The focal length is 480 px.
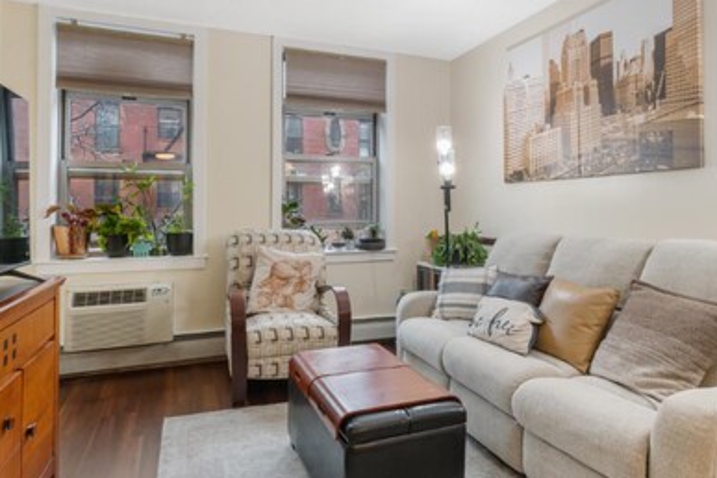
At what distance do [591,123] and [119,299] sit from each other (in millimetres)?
3334

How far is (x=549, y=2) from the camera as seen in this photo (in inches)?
123

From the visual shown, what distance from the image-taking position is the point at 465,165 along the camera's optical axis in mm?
4248

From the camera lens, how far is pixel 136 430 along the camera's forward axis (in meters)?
2.75

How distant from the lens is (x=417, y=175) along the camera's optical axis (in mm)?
4381

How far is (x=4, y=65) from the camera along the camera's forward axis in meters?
3.25

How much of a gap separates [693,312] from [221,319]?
311cm

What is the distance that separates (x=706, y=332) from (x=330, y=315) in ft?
7.11

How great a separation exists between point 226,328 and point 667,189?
112 inches

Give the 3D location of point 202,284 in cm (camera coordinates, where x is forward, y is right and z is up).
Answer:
(380, -118, -33)

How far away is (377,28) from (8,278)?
9.43 ft

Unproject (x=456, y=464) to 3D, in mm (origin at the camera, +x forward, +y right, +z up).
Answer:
(1900, 379, -846)

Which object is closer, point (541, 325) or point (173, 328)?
point (541, 325)

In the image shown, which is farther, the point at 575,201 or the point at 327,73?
the point at 327,73

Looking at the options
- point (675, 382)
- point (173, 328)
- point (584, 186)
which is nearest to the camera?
point (675, 382)

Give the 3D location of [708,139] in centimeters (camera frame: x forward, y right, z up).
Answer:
(226, 171, 49)

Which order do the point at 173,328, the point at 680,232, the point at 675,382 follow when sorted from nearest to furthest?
1. the point at 675,382
2. the point at 680,232
3. the point at 173,328

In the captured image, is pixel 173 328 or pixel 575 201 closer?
pixel 575 201

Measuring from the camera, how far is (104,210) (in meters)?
3.61

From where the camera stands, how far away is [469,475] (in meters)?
2.25

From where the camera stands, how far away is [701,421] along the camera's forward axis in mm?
1404

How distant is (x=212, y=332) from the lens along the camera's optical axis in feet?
12.6

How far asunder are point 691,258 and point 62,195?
12.9 ft
